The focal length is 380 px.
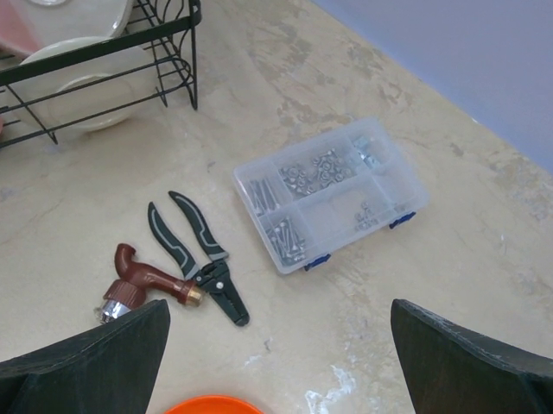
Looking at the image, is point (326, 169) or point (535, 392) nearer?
point (535, 392)

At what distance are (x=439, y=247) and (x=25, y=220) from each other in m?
0.489

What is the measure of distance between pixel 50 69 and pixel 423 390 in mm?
372

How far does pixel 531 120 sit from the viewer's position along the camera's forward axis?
50.9 cm

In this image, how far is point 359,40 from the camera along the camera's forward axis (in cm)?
59.5

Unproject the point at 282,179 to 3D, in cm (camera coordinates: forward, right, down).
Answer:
(44.6, 0.8, -3.2)

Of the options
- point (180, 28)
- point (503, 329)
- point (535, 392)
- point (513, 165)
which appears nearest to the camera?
point (535, 392)

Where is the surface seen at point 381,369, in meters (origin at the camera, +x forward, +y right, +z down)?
(0.400, 0.114, 0.177)

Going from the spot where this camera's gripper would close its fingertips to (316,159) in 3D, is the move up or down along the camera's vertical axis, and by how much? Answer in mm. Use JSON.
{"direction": "up", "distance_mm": 96}

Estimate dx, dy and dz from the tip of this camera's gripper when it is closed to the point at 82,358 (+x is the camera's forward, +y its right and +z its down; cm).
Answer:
(-6.4, -4.3, -0.5)

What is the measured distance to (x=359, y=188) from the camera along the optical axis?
0.451 meters

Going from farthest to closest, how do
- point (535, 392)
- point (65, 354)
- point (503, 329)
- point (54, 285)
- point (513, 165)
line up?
1. point (513, 165)
2. point (503, 329)
3. point (54, 285)
4. point (65, 354)
5. point (535, 392)

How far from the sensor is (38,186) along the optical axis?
439mm

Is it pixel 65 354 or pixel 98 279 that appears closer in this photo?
pixel 65 354

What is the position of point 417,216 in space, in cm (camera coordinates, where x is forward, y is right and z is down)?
(47.9, 18.2, 1.2)

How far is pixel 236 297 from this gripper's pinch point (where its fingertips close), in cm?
27.0

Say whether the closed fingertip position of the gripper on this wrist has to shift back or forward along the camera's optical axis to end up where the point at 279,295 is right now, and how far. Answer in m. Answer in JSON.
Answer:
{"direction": "forward", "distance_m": 0.274}

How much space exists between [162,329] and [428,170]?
1.508ft

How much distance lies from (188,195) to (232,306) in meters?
0.144

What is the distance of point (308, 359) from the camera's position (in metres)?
0.396

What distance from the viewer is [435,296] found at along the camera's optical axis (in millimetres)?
439

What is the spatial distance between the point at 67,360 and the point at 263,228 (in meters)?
0.340

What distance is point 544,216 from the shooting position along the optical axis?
1.643ft

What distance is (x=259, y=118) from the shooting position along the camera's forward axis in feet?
1.680

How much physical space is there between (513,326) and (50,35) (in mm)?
671

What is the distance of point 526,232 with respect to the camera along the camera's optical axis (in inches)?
19.19

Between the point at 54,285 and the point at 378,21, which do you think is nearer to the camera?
the point at 54,285
